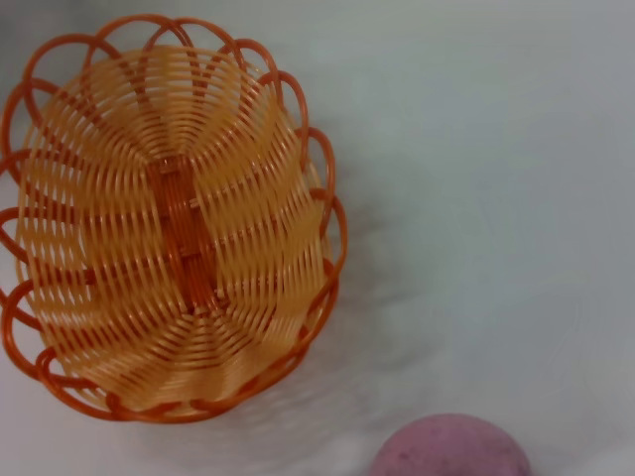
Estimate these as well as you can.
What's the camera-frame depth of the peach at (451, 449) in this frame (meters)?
approx. 0.182 meters

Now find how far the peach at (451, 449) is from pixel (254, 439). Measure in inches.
approx. 2.9 inches

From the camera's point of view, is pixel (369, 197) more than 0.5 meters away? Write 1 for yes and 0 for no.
0

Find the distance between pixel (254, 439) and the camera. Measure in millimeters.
approx. 218 millimeters

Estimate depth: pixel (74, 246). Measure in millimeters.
approx. 235 millimeters

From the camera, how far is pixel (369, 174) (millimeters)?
approx. 268 millimeters

